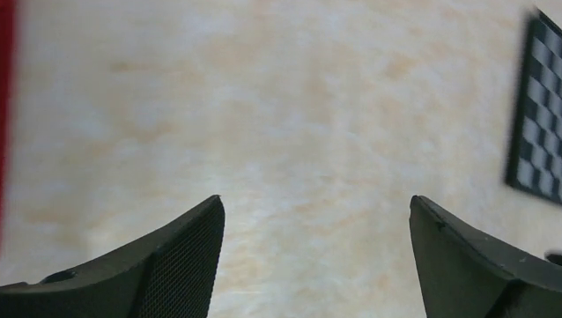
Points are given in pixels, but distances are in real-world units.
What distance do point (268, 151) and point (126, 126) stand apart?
0.438 feet

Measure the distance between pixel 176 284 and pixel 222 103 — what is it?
0.931 ft

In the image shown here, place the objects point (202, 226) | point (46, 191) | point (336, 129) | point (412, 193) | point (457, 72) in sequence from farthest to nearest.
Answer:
point (457, 72), point (412, 193), point (336, 129), point (46, 191), point (202, 226)

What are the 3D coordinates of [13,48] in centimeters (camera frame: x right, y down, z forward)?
(-19.3, -8.0, 29.3)

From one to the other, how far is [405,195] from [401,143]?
69 millimetres

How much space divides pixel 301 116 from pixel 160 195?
16.4cm

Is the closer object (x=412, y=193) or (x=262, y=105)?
(x=262, y=105)

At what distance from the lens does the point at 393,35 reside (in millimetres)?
475

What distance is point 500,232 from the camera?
1.942ft

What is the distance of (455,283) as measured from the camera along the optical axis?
0.096 meters

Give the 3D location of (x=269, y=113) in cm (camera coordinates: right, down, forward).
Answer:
(-1.1, -4.7, 39.4)

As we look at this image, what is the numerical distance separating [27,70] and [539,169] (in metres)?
0.711

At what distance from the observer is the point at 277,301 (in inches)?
15.76

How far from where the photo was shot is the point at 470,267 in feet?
0.283

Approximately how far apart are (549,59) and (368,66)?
1.346 feet

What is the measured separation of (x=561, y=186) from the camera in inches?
25.59

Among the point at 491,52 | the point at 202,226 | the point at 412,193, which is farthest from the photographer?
the point at 491,52

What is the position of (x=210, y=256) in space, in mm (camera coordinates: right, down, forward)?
(-24, 33, 132)

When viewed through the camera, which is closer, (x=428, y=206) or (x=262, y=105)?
(x=428, y=206)

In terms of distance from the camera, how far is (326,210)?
0.428 m

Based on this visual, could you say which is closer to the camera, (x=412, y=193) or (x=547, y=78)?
(x=412, y=193)

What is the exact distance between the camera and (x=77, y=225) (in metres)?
0.316

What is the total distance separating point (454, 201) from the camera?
536 millimetres
